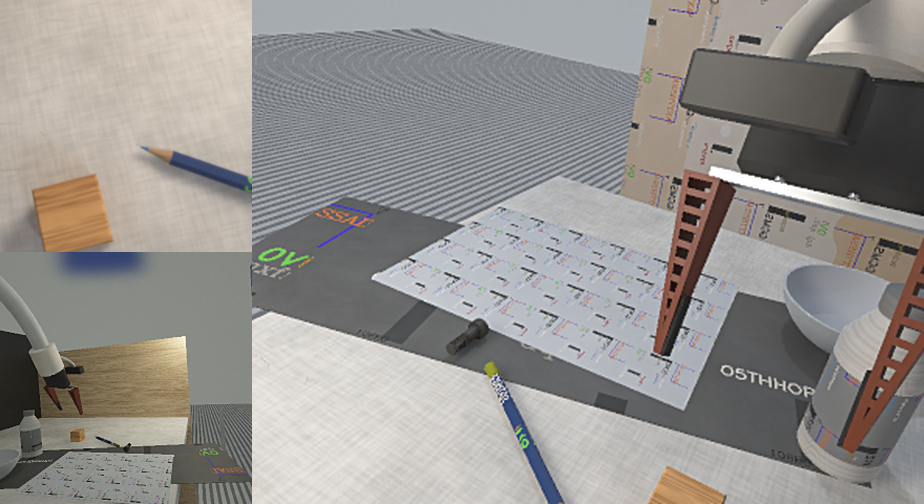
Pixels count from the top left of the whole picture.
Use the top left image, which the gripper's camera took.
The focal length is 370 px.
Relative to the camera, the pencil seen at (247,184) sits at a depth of 22 centimeters.
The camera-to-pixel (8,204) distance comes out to 22 centimeters.
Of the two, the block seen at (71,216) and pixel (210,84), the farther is pixel (210,84).
